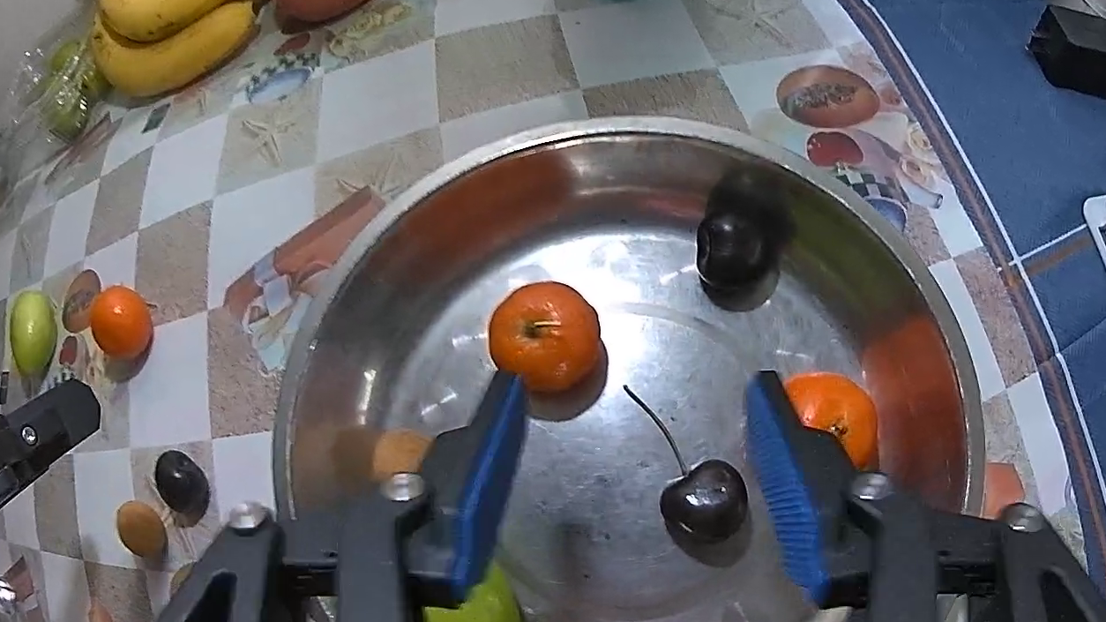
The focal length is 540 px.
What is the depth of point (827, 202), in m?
0.182
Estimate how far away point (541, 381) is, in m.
0.167
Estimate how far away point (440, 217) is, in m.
0.188
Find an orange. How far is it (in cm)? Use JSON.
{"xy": [543, 333], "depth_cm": 16.5}
